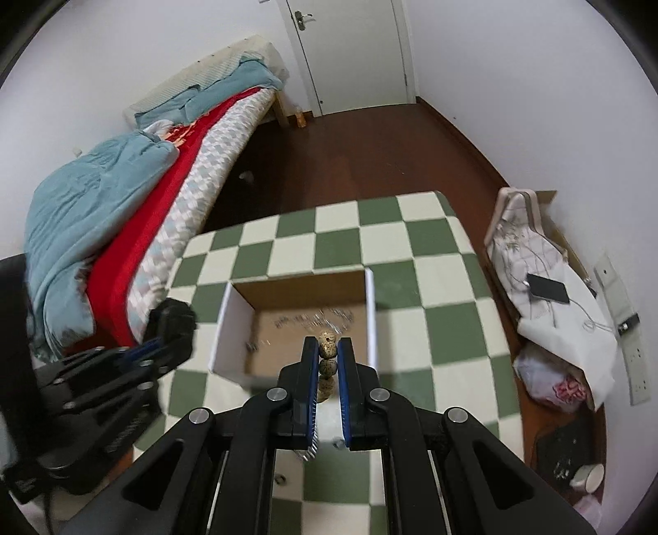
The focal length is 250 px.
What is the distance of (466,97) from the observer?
3.217 ft

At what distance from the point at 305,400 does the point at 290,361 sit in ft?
0.823

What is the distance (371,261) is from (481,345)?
0.649 ft

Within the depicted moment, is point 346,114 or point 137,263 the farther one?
point 346,114

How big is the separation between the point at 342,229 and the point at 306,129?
181.3cm

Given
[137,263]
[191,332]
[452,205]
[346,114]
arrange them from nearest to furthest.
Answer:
1. [191,332]
2. [137,263]
3. [452,205]
4. [346,114]

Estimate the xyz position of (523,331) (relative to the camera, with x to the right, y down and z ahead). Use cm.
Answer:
(48.3, 12.8, 47.8)

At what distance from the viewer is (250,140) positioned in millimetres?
1939

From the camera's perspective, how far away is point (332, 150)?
4.890ft

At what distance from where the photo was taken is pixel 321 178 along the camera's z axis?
1316mm

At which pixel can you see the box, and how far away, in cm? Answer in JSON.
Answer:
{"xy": [230, 329], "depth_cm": 30.0}

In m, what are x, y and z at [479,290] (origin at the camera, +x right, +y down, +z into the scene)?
(0.210, 0.015, 0.306)

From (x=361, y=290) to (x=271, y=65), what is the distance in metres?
2.123

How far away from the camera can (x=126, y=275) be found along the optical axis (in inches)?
17.39

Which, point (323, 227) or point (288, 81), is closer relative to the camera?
point (323, 227)

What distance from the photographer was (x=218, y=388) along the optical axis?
1.015 feet

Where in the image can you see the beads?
(328, 349)

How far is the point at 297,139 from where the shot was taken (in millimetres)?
1722

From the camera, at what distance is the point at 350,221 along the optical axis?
0.432 meters
